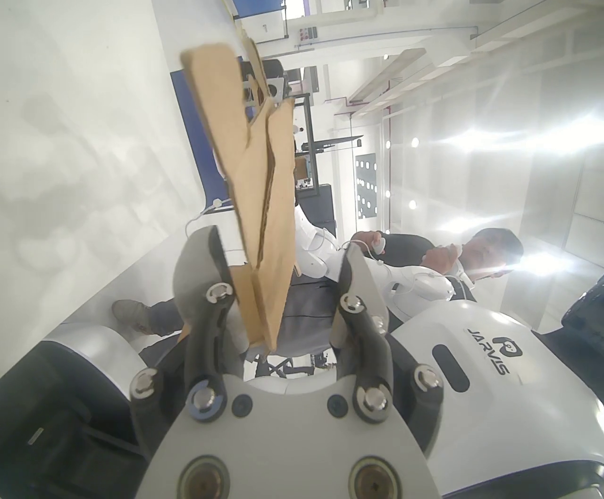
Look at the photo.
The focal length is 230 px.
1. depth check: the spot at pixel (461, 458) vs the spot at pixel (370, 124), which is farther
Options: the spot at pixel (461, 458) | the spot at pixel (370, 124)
the spot at pixel (370, 124)
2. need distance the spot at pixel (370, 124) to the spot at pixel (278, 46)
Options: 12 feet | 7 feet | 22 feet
12 feet
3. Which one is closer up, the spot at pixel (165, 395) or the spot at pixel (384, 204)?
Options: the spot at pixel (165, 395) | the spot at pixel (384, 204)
the spot at pixel (165, 395)
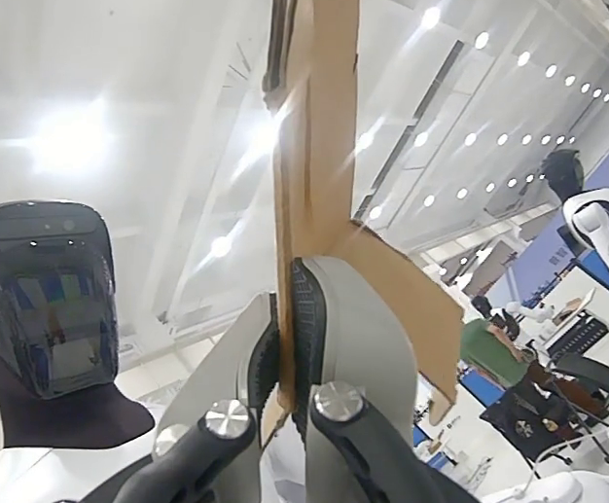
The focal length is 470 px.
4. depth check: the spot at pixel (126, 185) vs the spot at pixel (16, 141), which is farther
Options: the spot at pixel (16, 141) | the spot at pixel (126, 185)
the spot at pixel (126, 185)
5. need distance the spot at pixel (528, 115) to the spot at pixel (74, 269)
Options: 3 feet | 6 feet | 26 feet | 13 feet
26 feet
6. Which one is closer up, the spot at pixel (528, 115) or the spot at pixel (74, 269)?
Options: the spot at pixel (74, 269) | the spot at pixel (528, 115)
the spot at pixel (74, 269)
